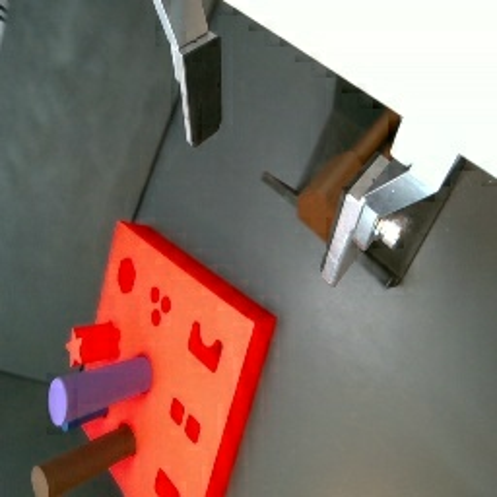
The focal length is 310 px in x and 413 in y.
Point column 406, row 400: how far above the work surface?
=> 0 millimeters.
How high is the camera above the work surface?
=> 302 millimeters.
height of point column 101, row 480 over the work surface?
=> 20 millimeters.
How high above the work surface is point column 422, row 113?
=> 225 millimeters.
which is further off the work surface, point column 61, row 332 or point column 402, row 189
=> Point column 402, row 189.
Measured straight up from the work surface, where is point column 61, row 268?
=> 59 millimeters.
